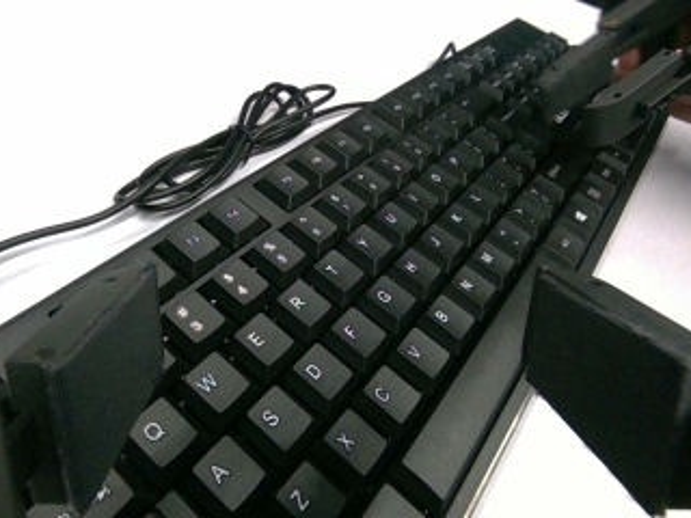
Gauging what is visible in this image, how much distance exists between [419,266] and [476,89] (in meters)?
0.146

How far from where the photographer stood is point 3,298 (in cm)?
14.4

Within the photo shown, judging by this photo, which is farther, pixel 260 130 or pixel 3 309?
pixel 260 130

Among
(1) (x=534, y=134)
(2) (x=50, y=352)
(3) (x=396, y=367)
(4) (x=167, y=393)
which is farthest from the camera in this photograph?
(1) (x=534, y=134)

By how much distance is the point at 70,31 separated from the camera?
0.828 feet

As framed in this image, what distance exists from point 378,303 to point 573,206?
121 millimetres

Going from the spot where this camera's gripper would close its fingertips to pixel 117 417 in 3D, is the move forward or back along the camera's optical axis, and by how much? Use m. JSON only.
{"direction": "back", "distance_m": 0.040}

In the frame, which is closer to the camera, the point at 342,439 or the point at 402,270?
the point at 342,439

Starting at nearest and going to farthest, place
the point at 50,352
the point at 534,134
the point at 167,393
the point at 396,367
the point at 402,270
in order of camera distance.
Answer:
the point at 50,352
the point at 167,393
the point at 396,367
the point at 402,270
the point at 534,134

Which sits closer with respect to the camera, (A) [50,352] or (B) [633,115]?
(A) [50,352]

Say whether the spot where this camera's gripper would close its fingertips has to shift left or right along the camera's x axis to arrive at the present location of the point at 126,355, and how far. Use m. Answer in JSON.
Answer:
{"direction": "left", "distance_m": 0.036}

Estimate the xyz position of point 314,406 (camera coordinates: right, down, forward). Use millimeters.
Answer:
(-9, 42, 133)

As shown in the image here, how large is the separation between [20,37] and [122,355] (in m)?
0.253

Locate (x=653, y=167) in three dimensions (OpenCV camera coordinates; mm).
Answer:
(185, -55, 299)

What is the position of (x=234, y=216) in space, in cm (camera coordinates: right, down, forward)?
(-3.9, -1.5, 16.3)

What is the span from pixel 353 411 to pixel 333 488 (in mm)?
22

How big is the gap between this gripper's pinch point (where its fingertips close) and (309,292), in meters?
0.041

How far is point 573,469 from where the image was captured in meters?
0.159

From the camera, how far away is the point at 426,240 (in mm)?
184

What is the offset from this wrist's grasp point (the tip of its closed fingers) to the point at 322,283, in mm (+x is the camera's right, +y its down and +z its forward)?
(-7, 1, 46)

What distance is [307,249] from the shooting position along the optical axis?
6.64 inches

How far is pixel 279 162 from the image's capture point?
0.193 m

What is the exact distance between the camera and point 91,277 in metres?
0.131

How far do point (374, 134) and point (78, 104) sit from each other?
14.2cm

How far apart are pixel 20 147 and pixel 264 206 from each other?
0.112 meters

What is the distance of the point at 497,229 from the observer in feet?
0.654

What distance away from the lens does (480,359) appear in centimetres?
15.7
